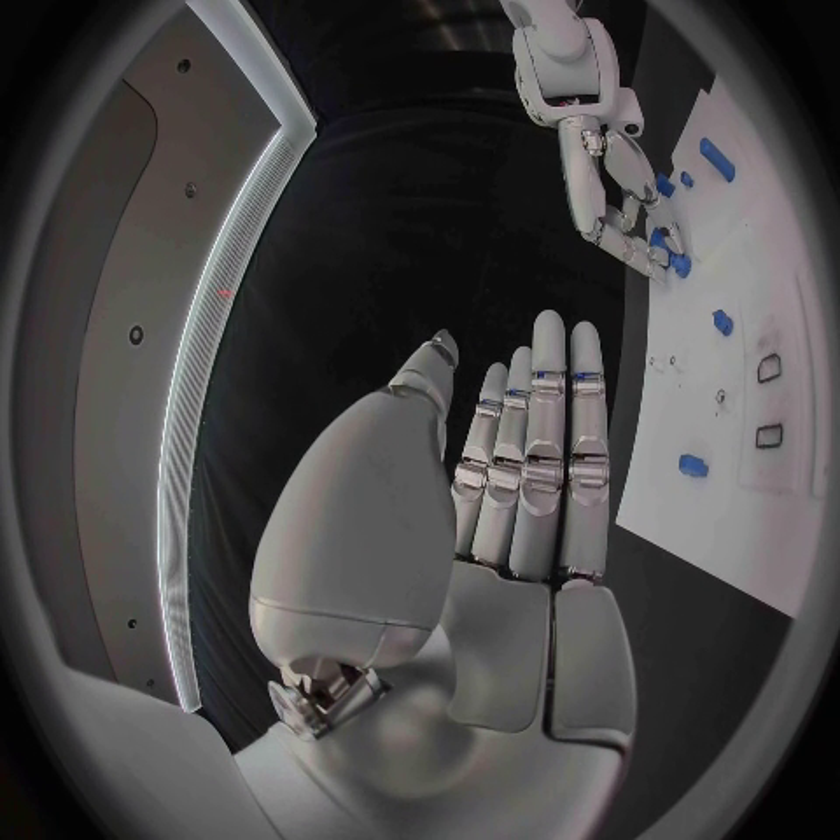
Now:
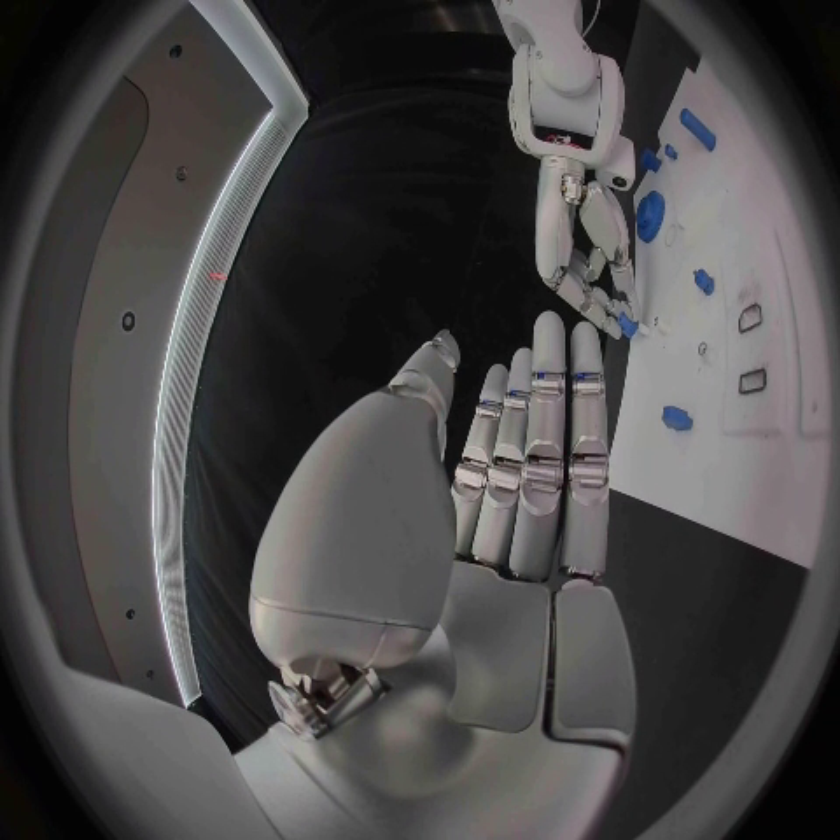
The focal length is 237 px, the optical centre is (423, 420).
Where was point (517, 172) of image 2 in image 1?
[521, 193]
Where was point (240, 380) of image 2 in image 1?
[247, 398]
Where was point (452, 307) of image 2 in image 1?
[460, 332]
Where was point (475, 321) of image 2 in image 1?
[483, 347]
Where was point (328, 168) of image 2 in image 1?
[336, 188]
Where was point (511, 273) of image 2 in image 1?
[520, 298]
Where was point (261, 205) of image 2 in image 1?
[270, 223]
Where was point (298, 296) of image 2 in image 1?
[305, 317]
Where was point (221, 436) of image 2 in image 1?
[227, 453]
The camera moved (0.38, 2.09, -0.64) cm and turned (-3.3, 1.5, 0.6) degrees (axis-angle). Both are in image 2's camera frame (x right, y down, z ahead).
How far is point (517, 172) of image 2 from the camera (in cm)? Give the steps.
Same point in image 1: (521, 193)
Lens distortion: too large to triangulate
Depth by eye ≈ 59.5 cm
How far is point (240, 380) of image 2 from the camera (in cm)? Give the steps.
Same point in image 1: (247, 398)
Lens distortion: too large to triangulate
Depth by eye ≈ 85.4 cm
